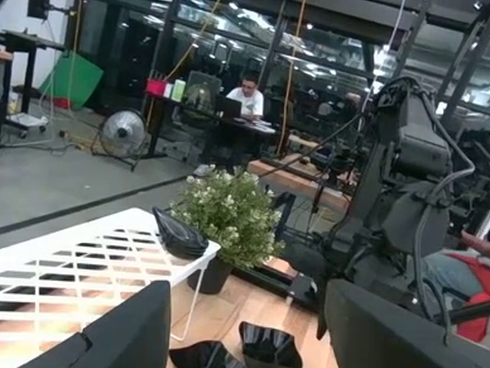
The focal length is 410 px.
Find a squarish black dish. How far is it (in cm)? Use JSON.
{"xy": [270, 353], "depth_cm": 55.3}
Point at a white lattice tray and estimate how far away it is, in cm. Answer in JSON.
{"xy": [72, 272], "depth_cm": 38.2}
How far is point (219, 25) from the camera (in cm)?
402.9
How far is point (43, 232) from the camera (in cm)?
250.9
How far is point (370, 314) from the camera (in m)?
0.083
